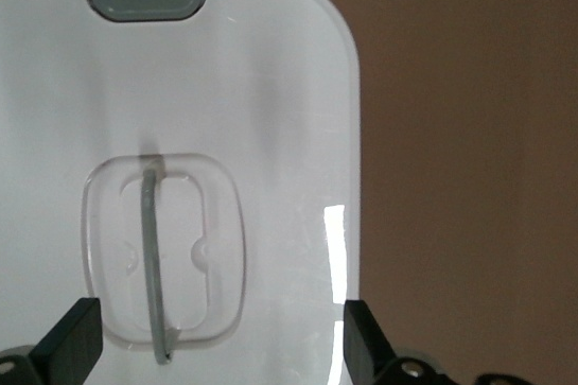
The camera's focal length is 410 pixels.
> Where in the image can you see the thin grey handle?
(152, 259)
